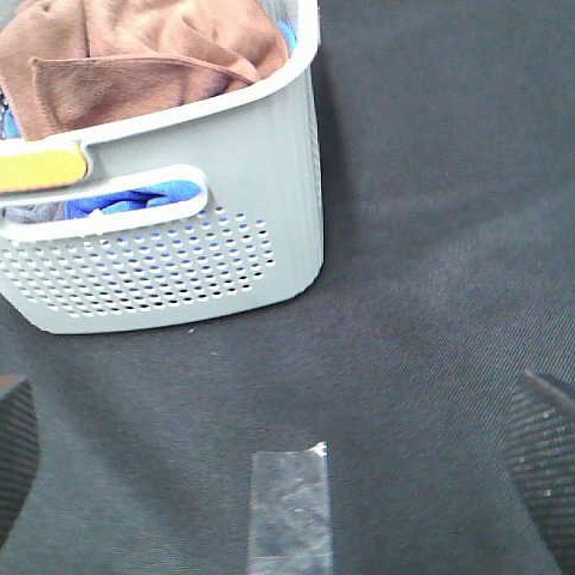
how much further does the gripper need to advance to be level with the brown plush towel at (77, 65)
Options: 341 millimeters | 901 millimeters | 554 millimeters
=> 341 millimeters
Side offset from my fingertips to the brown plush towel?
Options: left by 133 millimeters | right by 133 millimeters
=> left by 133 millimeters
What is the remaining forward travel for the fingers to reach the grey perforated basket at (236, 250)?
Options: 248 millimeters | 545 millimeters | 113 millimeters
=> 248 millimeters
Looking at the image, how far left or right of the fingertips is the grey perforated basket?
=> Left by 20 millimeters.
